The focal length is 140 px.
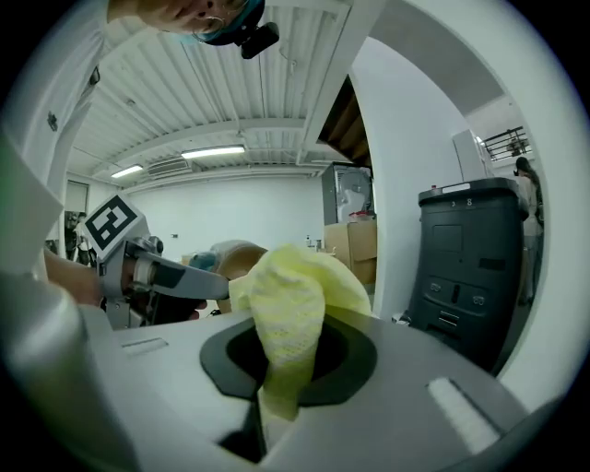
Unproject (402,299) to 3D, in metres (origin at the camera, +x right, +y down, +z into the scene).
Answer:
(0.773, 0.467, 0.796)

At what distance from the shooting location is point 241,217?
11.246ft

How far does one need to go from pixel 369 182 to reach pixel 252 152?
103.27 inches

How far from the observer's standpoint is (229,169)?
3.18 m

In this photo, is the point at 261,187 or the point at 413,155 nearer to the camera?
the point at 413,155

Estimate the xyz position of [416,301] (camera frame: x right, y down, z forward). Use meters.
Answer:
(0.703, 0.392, 0.604)

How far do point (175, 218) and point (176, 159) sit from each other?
1.63 m

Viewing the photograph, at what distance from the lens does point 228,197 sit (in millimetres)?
3388

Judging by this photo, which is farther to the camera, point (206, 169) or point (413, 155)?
point (206, 169)

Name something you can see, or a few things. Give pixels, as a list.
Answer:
- bowl [238, 261]
- cloth [293, 318]

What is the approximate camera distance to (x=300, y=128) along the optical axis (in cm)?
191.1

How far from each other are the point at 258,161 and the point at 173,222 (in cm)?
287.5

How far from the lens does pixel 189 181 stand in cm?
321.2

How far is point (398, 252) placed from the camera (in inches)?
31.04

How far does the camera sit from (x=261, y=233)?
348.4 cm

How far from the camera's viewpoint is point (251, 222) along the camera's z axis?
11.338 ft

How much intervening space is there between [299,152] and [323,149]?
47.5 cm

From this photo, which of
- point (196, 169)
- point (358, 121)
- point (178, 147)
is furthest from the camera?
point (196, 169)
